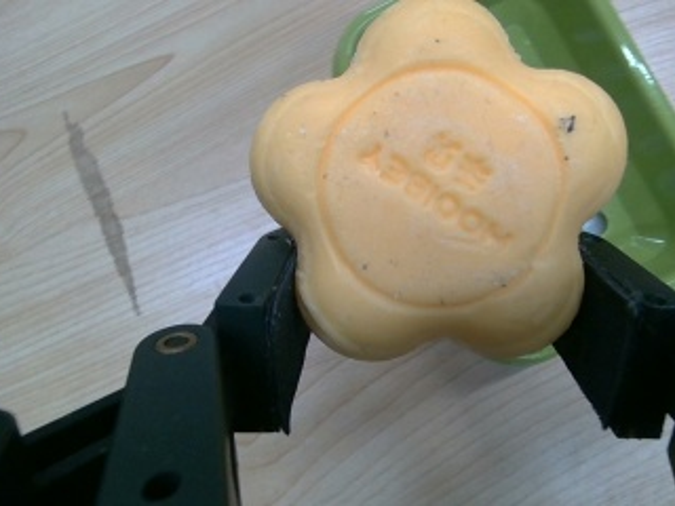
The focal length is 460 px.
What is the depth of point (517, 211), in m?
0.068
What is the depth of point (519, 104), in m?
0.067
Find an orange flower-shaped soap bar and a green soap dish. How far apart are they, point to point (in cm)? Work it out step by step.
Orange flower-shaped soap bar: pixel (439, 159), depth ≈ 6.8 cm
Green soap dish: pixel (665, 218), depth ≈ 15.5 cm
Difference across the image ≈ 8.8 cm
Depth difference = 15.5 - 6.8 = 8.7 cm
Distance = √(difference across the image² + depth difference²) = √(8.8² + 8.7²) = 12.4 cm
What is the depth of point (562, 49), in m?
0.164
